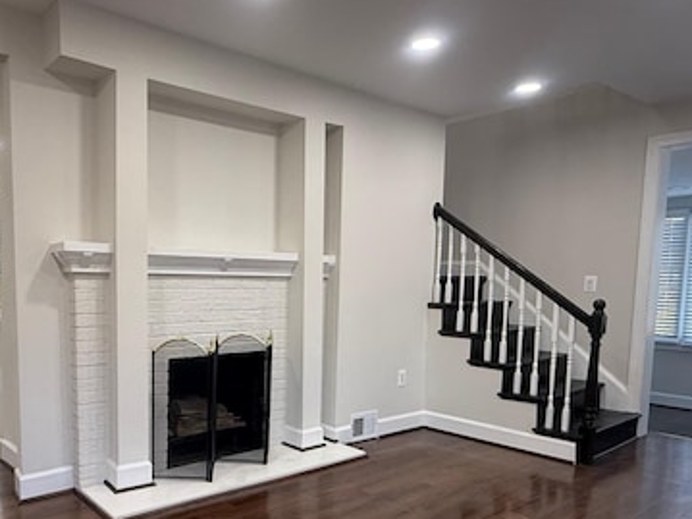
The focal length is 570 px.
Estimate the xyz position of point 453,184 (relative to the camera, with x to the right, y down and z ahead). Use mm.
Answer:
(1018, -706, 6159)

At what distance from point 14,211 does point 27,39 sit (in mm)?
896

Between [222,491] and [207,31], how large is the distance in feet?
8.49

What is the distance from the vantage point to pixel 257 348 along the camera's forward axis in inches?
143

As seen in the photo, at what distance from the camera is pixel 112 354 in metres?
2.97

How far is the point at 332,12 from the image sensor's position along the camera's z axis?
3.13 metres

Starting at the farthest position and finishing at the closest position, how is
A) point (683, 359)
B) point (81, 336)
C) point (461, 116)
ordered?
point (683, 359), point (461, 116), point (81, 336)

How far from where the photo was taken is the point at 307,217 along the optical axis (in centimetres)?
400

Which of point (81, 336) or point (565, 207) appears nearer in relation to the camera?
point (81, 336)

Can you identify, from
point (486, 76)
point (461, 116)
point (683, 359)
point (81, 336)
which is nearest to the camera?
point (81, 336)

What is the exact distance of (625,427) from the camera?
4.63m

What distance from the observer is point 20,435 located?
9.03 ft

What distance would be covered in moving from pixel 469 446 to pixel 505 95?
2582 millimetres

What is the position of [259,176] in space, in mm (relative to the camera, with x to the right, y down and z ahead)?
(-632, -564, 4051)

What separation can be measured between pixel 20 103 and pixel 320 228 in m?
2.03

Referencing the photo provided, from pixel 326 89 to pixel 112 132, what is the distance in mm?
1655

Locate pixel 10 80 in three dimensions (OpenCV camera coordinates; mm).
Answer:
(-1742, -930, 2835)

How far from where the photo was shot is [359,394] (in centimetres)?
439

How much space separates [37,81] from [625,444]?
4784 mm

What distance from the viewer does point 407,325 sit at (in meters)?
4.82

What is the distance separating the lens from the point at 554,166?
544cm

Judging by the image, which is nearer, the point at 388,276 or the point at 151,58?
the point at 151,58

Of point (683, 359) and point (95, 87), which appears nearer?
point (95, 87)
